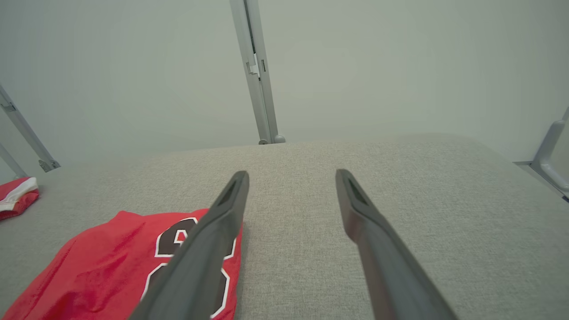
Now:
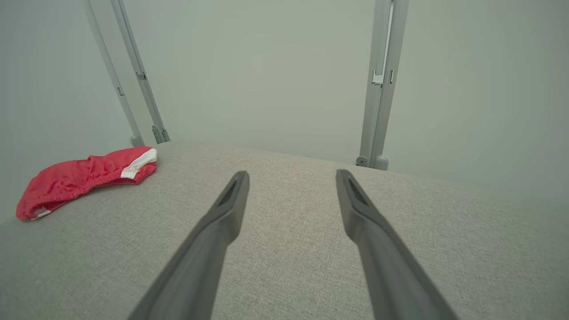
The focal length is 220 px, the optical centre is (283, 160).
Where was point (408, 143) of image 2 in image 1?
[293, 119]
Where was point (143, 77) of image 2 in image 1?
[12, 108]
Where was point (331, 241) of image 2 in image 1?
[207, 203]
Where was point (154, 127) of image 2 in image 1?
[42, 161]
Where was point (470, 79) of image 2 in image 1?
[320, 57]
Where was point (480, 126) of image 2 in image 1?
[339, 94]
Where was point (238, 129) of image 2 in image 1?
[138, 141]
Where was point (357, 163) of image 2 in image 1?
[260, 146]
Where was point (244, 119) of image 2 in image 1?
[142, 130]
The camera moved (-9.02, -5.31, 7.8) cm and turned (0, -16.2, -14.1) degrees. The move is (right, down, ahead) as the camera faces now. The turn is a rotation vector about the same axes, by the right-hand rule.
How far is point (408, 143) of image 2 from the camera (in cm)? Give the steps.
Match in image 1: (293, 119)
Lens distortion: small
With the camera's turn undone = (293, 119) rotated by (0, 16.2, 14.1) degrees = (368, 128)
Parallax in x = 368 − 408 = -40 px
Pixels from centre = 368 − 283 = 85 px
Depth = (focal length × move right − pixels from centre × move ahead) ÷ parallax = (220 × (-9.02) − 85 × 7.8) ÷ (-40) = (-1984.4 − 663) ÷ (-40) = -2647.4 ÷ (-40) = 66.2 cm
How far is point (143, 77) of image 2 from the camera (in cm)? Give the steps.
Match in image 1: (12, 108)
Lens distortion: too large to triangulate
Depth ≈ 100.3 cm
